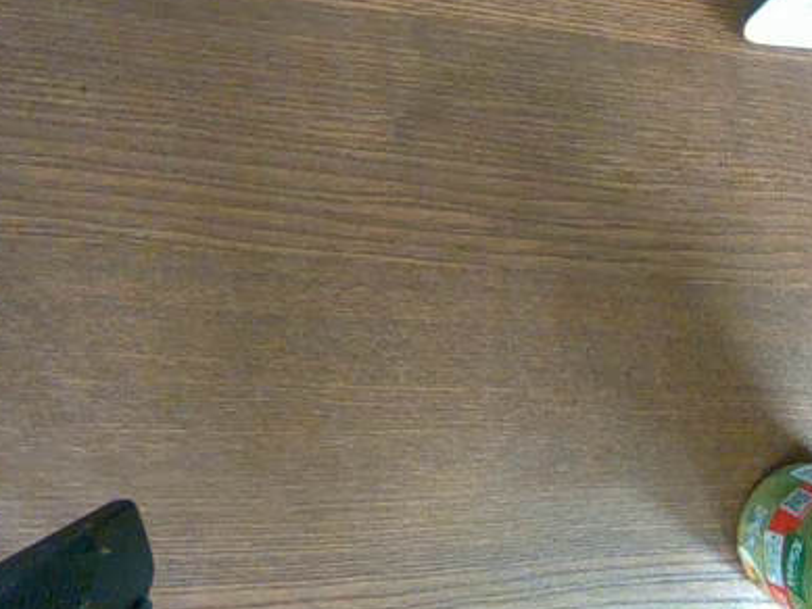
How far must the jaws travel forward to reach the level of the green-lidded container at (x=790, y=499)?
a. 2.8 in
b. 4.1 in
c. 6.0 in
c.
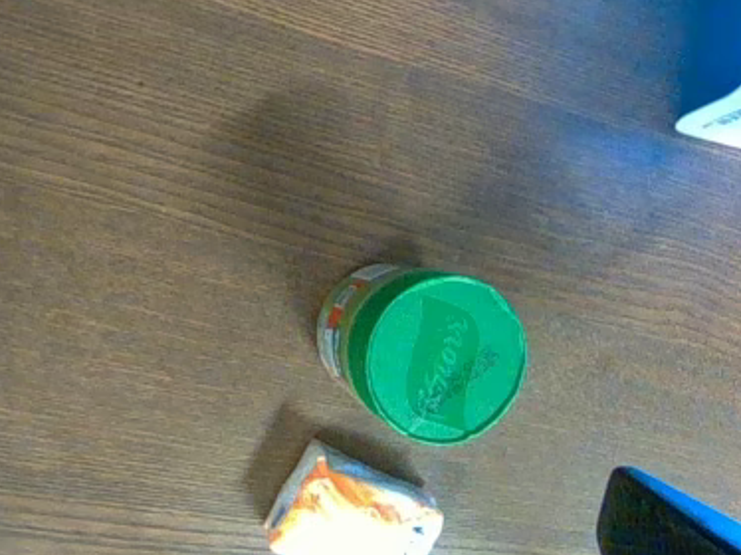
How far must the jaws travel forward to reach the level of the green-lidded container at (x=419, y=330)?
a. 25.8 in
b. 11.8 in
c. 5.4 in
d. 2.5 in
c.
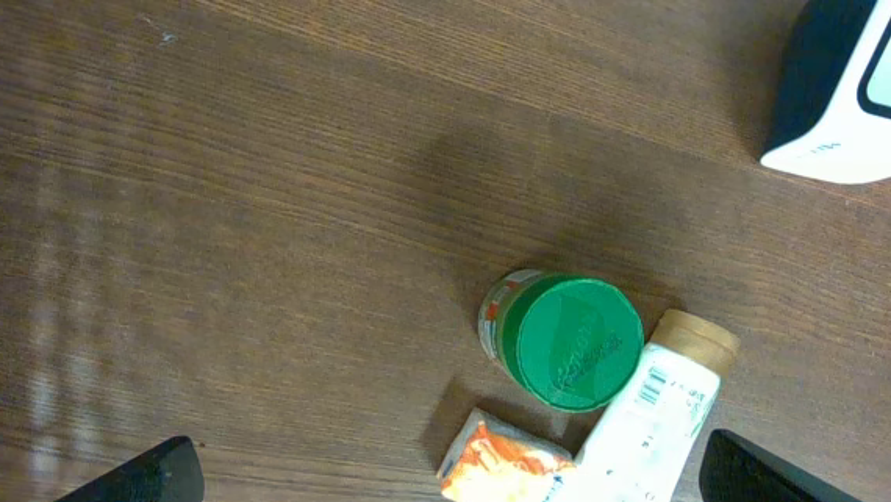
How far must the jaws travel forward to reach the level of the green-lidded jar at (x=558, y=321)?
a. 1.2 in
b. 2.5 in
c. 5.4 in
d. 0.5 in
c.
